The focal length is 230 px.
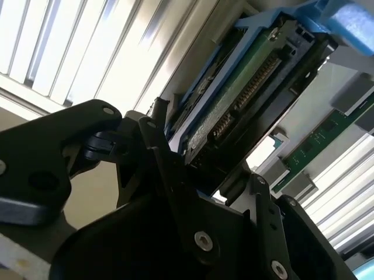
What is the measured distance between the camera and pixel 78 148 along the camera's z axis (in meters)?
0.091

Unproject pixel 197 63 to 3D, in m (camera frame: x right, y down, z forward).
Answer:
(0.011, -0.072, 0.218)

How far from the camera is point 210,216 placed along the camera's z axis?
0.088 m

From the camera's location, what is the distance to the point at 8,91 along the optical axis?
0.798 ft

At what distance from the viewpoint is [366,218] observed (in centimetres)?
31.8

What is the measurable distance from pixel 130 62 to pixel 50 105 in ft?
0.341

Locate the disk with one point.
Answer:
[245, 81]

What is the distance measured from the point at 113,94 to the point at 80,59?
44mm

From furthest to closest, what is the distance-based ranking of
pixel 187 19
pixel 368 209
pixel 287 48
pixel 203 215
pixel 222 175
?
1. pixel 368 209
2. pixel 187 19
3. pixel 222 175
4. pixel 287 48
5. pixel 203 215

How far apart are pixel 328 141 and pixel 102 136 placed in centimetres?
21.1

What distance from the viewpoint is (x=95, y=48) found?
21.8 centimetres

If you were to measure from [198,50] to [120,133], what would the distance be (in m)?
0.139

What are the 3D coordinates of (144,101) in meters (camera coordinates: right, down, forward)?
(-0.044, -0.039, 0.242)

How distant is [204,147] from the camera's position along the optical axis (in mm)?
120

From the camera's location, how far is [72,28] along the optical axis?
21.0 centimetres

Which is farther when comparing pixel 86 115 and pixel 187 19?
pixel 187 19

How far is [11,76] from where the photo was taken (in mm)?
235

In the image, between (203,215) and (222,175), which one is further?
(222,175)
